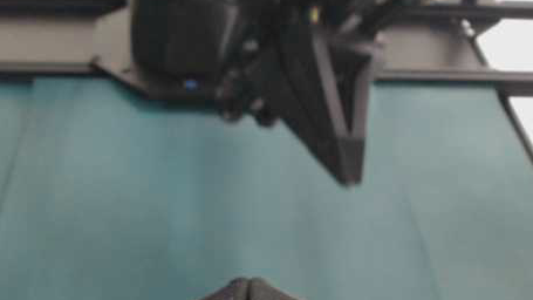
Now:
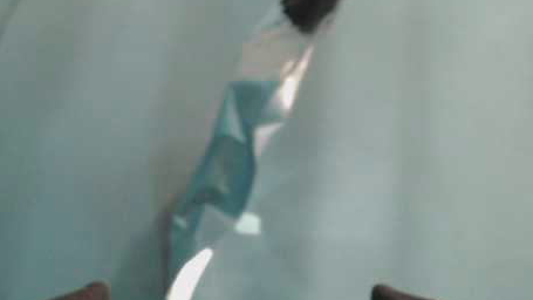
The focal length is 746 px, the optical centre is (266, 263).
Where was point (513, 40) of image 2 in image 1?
[391, 209]
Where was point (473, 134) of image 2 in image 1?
out of view
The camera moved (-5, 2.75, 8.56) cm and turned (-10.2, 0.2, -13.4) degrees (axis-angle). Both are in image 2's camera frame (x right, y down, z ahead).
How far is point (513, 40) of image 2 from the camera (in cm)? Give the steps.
In image 1: (391, 209)
Lens distortion: small
Corrected for the turn = (391, 209) rotated by (10.2, -0.2, 13.4) degrees = (417, 105)
Parallax in x = 417 − 513 = -96 px
Pixels from centre = 417 − 266 = 151 px
Depth = (focal length × move right − pixels from centre × move ahead) ÷ parallax = (746 × (-5) − 151 × 8.56) ÷ (-96) = (-3730 − 1292.56) ÷ (-96) = -5022.56 ÷ (-96) = 52.3 cm
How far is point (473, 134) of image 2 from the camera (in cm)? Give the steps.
In image 1: out of view, so can't triangulate
Depth ≈ 44.9 cm
